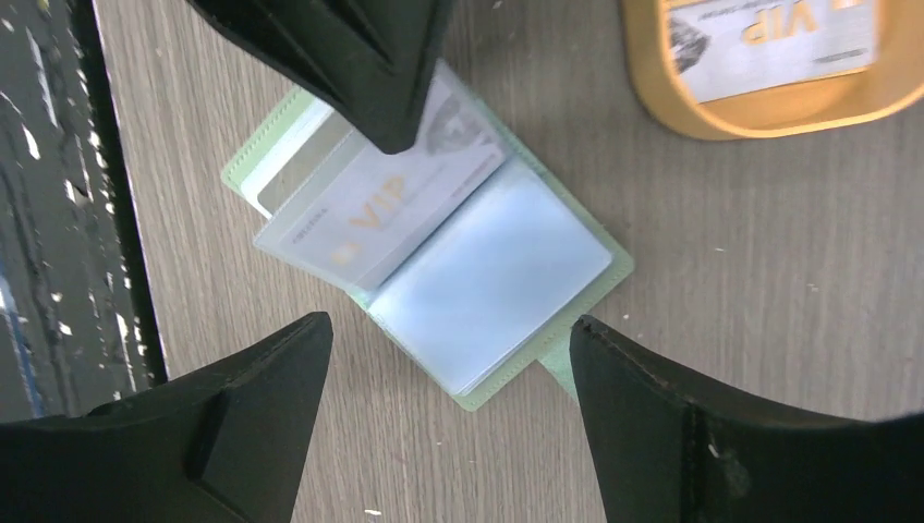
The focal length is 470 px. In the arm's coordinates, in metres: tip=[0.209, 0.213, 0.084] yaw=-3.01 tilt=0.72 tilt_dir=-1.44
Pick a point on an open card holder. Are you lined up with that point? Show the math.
Open card holder: pixel (502, 274)
Going straight down, the gripper lands at: (449, 288)
Error right in the image ~ 0.023 m
Error up in the image ~ 0.007 m
Image right, in the arm's axes = (cos(yaw), sin(yaw)) = (cos(-3.01), sin(-3.01)) = (-0.991, -0.131)
Image up, in the arm's axes = (-sin(yaw), cos(yaw)) = (0.131, -0.991)
Move = error right * image right + error up * image up = 0.023 * (-0.991, -0.131) + 0.007 * (0.131, -0.991) = (-0.022, -0.010) m
New position = tip + move = (0.209, 0.213) + (-0.022, -0.010) = (0.187, 0.203) m
Length of the move = sqrt((-0.022)**2 + (-0.010)**2) = 0.024 m
Lined up (within 0.02 m)? 0.024 >= 0.02, so no
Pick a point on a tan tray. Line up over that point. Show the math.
Tan tray: pixel (697, 114)
Going straight down, the gripper lands at: (449, 288)
Error right in the image ~ 0.086 m
Error up in the image ~ 0.067 m
Image right, in the arm's axes = (cos(yaw), sin(yaw)) = (cos(-3.01), sin(-3.01)) = (-0.991, -0.131)
Image up, in the arm's axes = (-sin(yaw), cos(yaw)) = (0.131, -0.991)
Move = error right * image right + error up * image up = 0.086 * (-0.991, -0.131) + 0.067 * (0.131, -0.991) = (-0.076, -0.078) m
New position = tip + move = (0.209, 0.213) + (-0.076, -0.078) = (0.133, 0.135) m
Length of the move = sqrt((-0.076)**2 + (-0.078)**2) = 0.109 m
Lined up to begin with (within 0.02 m)? 0.109 >= 0.02, so no
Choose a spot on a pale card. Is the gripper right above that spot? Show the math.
Pale card: pixel (383, 213)
Going straight down, the gripper lands at: (449, 288)
Error right in the image ~ -0.026 m
Error up in the image ~ 0.034 m
Image right, in the arm's axes = (cos(yaw), sin(yaw)) = (cos(-3.01), sin(-3.01)) = (-0.991, -0.131)
Image up, in the arm's axes = (-sin(yaw), cos(yaw)) = (0.131, -0.991)
Move = error right * image right + error up * image up = -0.026 * (-0.991, -0.131) + 0.034 * (0.131, -0.991) = (0.030, -0.030) m
New position = tip + move = (0.209, 0.213) + (0.030, -0.030) = (0.239, 0.183) m
Length of the move = sqrt(0.030**2 + (-0.030)**2) = 0.042 m
Lined up (within 0.02 m)? 0.042 >= 0.02, so no
